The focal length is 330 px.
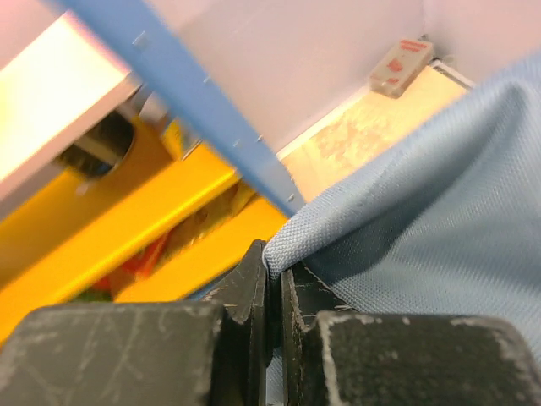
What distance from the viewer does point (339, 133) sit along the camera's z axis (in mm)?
632

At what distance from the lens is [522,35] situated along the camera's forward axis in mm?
438

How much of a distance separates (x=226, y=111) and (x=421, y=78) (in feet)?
1.41

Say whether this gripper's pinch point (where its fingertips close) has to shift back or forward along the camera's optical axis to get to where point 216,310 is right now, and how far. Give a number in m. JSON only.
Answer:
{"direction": "back", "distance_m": 0.114}

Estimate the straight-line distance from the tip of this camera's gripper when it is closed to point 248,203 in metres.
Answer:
0.32

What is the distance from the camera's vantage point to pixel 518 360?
0.100ft

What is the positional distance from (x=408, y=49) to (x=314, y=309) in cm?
65.9

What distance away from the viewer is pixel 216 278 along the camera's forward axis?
0.46 m

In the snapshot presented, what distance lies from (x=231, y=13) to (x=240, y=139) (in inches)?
9.59

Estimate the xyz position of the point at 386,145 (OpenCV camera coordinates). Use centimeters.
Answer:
(18.9, -10.8, 57.3)

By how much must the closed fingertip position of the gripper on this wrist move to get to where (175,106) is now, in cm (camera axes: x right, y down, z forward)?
(-7.4, -9.3, 9.6)

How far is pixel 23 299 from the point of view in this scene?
1.305ft

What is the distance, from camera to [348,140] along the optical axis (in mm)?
614

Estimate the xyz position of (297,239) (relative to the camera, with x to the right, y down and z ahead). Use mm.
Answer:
(7, 11, 112)

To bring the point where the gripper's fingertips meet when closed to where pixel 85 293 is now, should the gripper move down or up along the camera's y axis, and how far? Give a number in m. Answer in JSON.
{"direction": "down", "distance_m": 0.105}

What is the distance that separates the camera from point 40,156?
24.4 centimetres

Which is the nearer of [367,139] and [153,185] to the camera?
[153,185]

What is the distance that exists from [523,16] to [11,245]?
751mm

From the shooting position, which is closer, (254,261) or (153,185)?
(254,261)

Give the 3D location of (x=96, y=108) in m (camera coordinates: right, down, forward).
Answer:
(-0.128, -0.070, 0.233)

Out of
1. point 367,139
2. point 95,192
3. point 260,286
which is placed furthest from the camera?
point 367,139

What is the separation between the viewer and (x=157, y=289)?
48.1 cm

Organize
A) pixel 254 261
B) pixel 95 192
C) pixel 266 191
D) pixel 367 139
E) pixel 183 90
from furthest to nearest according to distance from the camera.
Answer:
pixel 367 139 → pixel 95 192 → pixel 266 191 → pixel 183 90 → pixel 254 261

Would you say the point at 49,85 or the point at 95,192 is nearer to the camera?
the point at 49,85

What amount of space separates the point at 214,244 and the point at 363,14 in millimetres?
447

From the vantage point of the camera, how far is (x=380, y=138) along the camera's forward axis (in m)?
0.58

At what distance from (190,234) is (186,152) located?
160 millimetres
